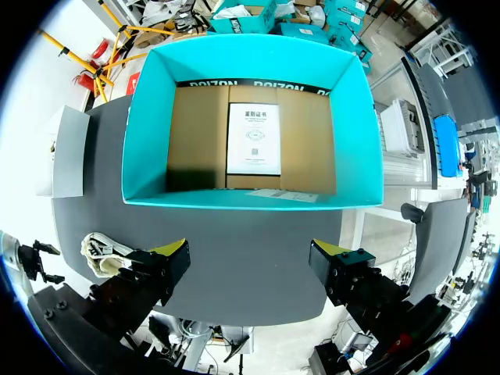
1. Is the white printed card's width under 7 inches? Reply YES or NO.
YES
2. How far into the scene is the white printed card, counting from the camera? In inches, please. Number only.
13.7
